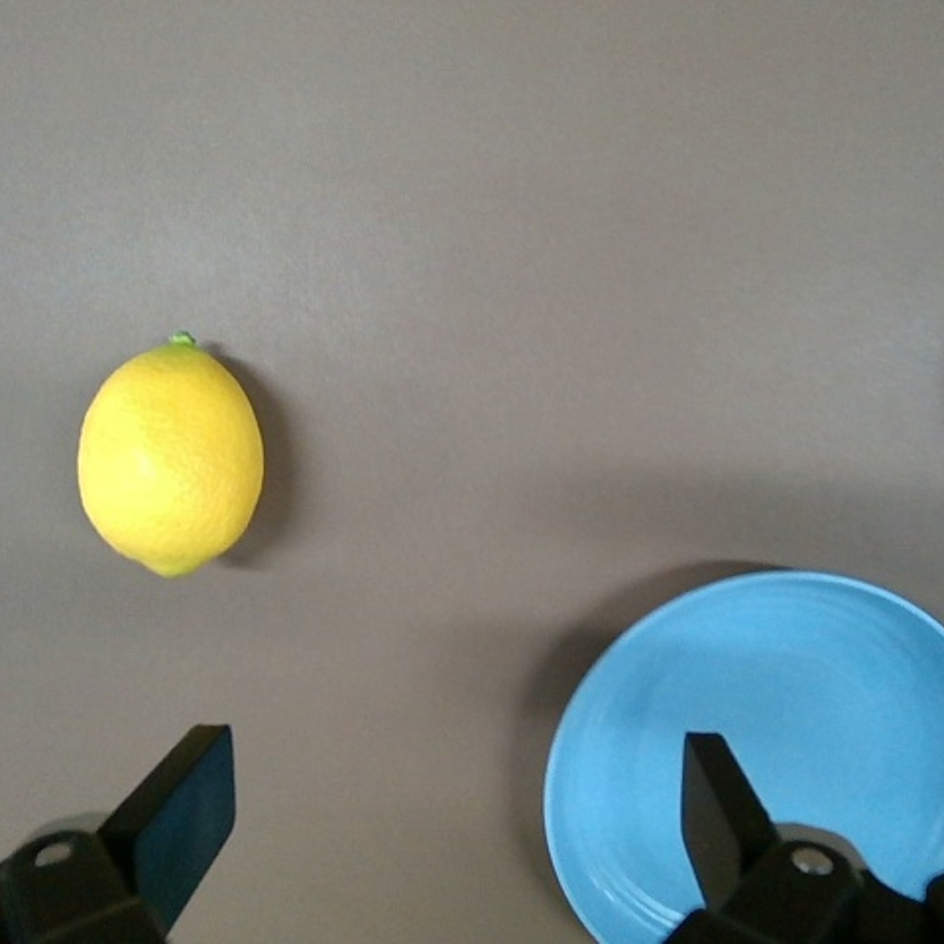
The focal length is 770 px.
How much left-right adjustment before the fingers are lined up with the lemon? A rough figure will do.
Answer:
left 10 cm
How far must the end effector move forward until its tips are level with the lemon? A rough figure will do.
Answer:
9 cm
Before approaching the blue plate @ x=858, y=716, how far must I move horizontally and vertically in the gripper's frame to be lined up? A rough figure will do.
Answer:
right 16 cm; down 6 cm
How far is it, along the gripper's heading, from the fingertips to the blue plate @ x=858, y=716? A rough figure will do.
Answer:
16 cm
